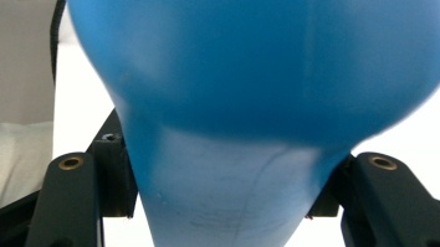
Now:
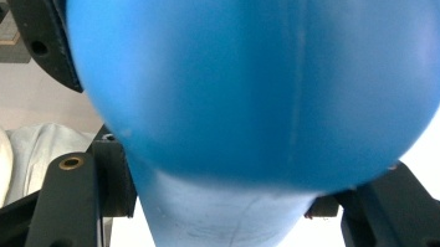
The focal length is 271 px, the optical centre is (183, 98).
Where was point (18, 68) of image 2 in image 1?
out of view
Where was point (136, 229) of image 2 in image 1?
hidden
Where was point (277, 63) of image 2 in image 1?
out of view
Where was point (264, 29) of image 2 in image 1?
out of view
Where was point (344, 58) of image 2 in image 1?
out of view
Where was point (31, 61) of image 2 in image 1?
out of view
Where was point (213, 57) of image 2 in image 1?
out of view
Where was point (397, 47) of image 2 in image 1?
out of view
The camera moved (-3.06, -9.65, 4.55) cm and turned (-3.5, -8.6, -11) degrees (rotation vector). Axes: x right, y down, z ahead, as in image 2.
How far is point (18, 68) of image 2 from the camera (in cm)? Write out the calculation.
Match in image 1: out of view, so can't triangulate
Depth by eye ≈ 119.8 cm
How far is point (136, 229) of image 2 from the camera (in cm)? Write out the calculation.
Match in image 1: hidden, so can't triangulate
Depth by eye ≈ 25.8 cm
